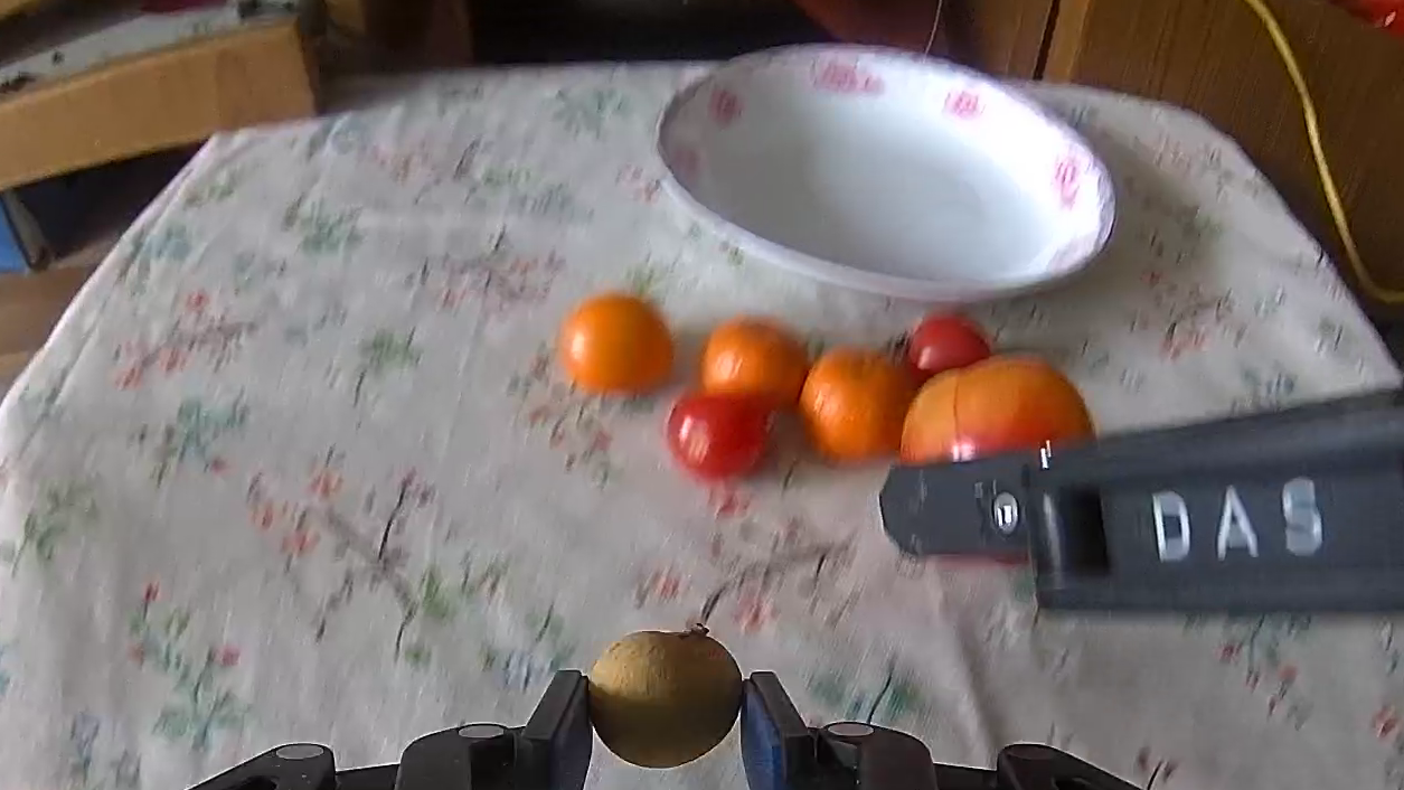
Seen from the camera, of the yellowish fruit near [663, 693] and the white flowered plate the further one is the white flowered plate.
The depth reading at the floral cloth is 23.5 cm.
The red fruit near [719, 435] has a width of 2.8 cm.
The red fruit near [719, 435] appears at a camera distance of 22.8 cm.
